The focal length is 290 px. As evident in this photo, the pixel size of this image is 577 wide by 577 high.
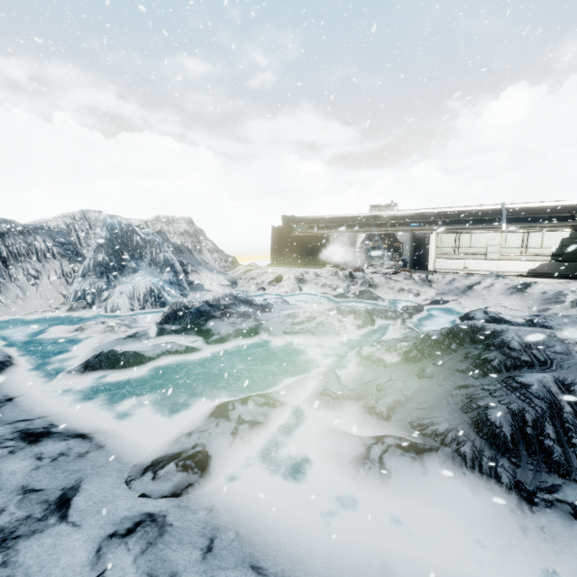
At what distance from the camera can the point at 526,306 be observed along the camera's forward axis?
1375cm

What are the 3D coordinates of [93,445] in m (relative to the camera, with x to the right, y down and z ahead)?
(-3.46, 2.79, 5.11)

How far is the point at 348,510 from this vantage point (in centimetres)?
418

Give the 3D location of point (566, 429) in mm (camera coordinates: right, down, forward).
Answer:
(4263, 2163, 4422)

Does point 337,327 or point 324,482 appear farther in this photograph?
point 337,327

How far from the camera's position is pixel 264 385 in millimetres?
7816

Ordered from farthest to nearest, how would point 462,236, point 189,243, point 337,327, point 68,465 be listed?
point 189,243 > point 462,236 > point 337,327 > point 68,465

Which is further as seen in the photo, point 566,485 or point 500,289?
point 500,289

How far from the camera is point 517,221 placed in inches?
902

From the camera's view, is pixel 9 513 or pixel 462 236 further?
pixel 462 236

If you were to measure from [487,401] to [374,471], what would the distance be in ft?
8.21

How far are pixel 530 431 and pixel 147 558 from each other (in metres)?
5.59

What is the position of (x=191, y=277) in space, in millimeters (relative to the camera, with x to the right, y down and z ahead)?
(-7175, -834, 21359)

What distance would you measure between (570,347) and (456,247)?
15.4m

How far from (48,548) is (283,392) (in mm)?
4497

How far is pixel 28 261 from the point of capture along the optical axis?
685 inches

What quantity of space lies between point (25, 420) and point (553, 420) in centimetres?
957

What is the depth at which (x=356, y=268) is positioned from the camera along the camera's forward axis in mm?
22922

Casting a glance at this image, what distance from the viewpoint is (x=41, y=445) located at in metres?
4.87

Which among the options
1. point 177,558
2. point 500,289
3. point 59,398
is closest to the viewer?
point 177,558

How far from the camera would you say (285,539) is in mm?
3627

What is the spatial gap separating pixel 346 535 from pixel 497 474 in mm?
2490

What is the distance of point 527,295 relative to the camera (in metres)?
14.5
